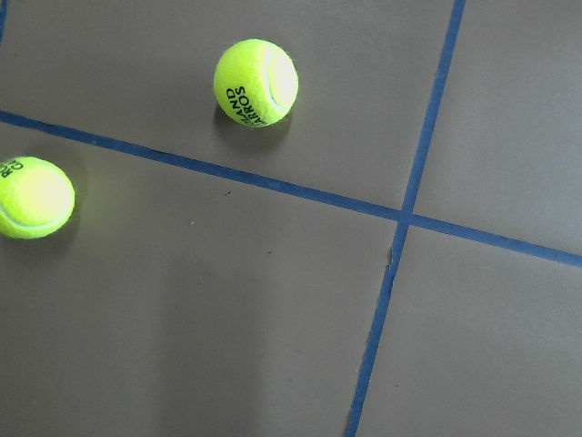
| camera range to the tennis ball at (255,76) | 0.313 m. |
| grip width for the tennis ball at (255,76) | 0.065 m. |
